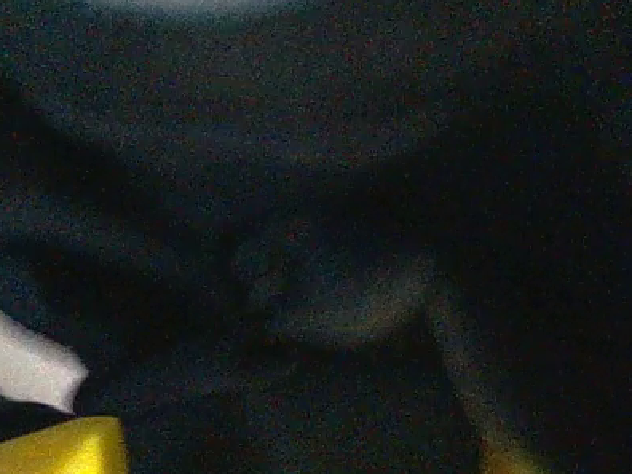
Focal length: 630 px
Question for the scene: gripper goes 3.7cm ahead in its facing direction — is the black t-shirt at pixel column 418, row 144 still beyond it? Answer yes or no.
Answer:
no
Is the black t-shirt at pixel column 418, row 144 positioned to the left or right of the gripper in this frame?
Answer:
right
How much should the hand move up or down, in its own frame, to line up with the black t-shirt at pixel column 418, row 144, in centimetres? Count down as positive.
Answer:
-4.1
